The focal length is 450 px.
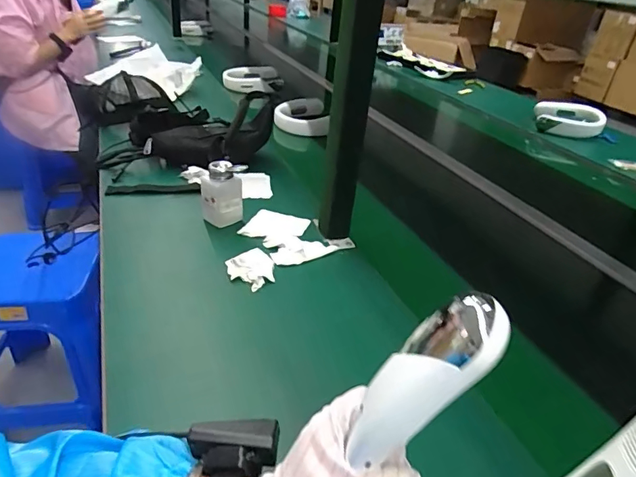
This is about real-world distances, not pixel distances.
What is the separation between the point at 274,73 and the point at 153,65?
1.418 feet

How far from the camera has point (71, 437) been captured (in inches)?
13.73

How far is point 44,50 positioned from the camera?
5.720 feet

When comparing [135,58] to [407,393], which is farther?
[135,58]

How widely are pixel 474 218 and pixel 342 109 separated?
44.28 inches

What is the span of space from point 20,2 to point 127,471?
1844 millimetres

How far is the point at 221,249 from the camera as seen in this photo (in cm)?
72.2

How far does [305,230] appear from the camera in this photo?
2.527 feet

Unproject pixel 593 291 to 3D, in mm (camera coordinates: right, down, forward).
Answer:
(953, 183, 1549)

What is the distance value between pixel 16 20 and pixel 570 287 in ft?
7.257

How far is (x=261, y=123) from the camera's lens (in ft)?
3.223

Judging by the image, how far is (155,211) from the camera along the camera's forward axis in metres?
0.799

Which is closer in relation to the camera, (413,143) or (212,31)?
(413,143)

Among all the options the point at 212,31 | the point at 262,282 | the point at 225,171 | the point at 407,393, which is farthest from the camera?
the point at 212,31

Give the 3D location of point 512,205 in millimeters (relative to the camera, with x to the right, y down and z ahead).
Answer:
(423, -72, 976)

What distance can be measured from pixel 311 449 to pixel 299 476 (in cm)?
1.8

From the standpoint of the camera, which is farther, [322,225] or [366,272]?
[322,225]

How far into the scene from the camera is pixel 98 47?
2.159 metres

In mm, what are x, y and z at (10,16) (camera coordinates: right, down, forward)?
(-1099, -793, 1603)

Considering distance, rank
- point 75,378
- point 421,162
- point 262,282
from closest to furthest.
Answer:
1. point 262,282
2. point 75,378
3. point 421,162

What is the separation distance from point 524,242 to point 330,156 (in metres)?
1.183

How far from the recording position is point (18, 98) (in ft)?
5.920

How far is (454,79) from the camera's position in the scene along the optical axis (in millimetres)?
2045
